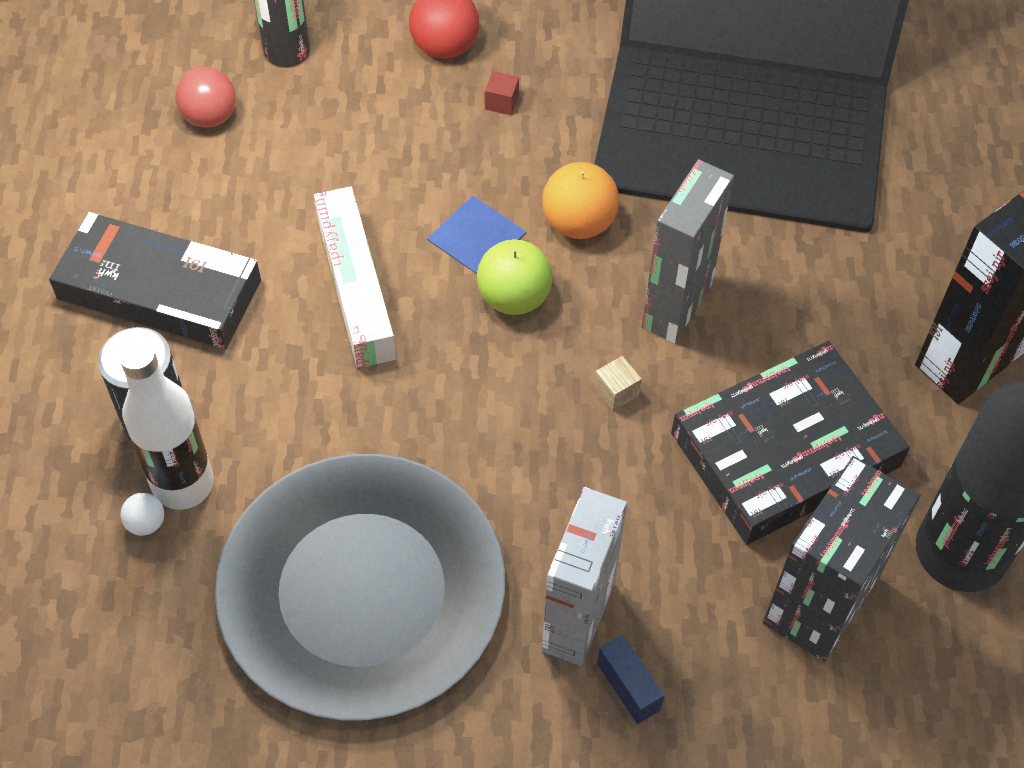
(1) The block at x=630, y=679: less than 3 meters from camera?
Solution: yes
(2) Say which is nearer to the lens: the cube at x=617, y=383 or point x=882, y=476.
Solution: point x=882, y=476
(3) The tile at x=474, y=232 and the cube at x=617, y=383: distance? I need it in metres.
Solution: about 0.25 meters
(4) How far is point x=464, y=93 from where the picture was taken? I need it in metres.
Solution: about 1.79 meters
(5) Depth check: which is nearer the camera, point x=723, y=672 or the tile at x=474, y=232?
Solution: point x=723, y=672
